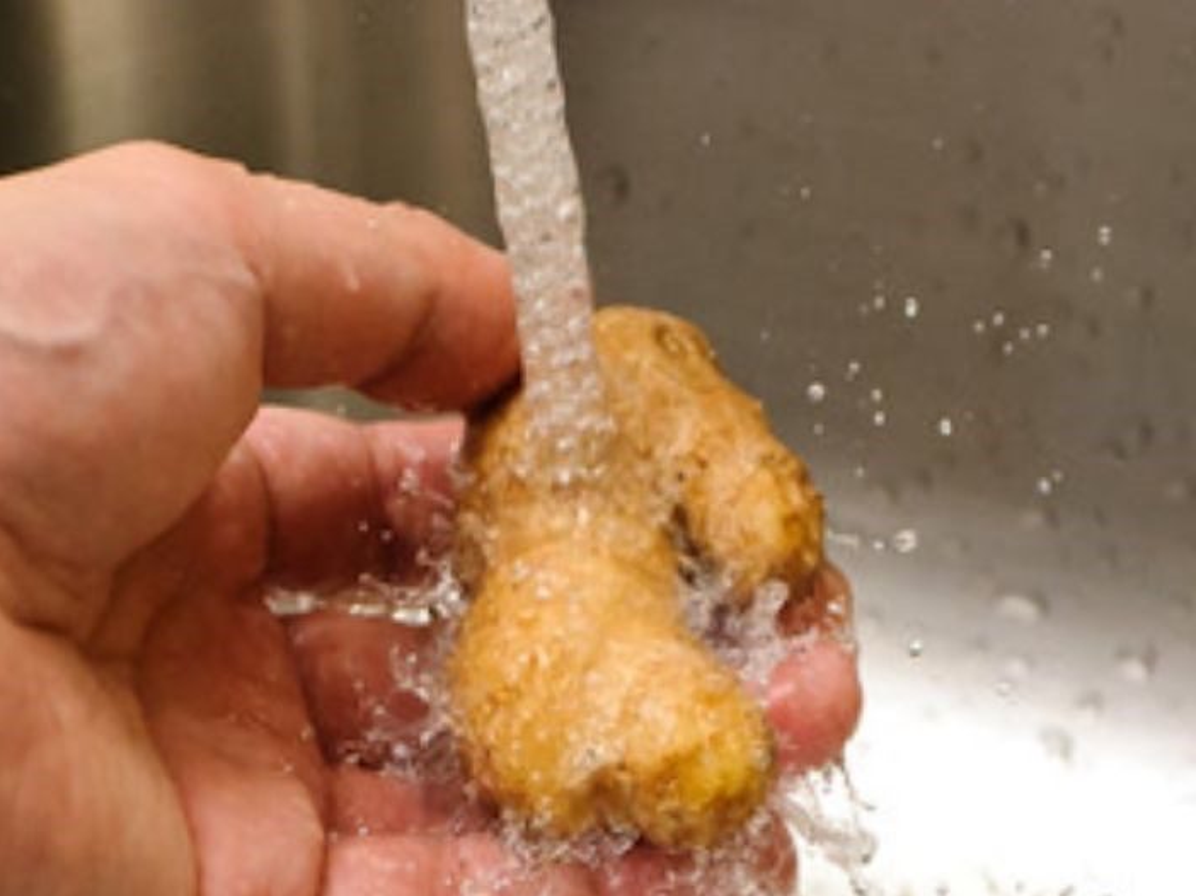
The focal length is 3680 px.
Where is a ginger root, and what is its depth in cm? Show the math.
Pixel: (614, 595)
Endpoints: (588, 830), (665, 314)
Size in pixels = sqrt((665 - 588)^2 + (830 - 314)^2) = 522 px
Real size: about 6.6 cm
Distance = focal length * real size / size in pixels = 3680 * 6.6 / 522 = 46.5 cm
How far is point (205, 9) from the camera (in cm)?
61.3
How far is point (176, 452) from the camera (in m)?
0.46
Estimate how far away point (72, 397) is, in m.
0.44
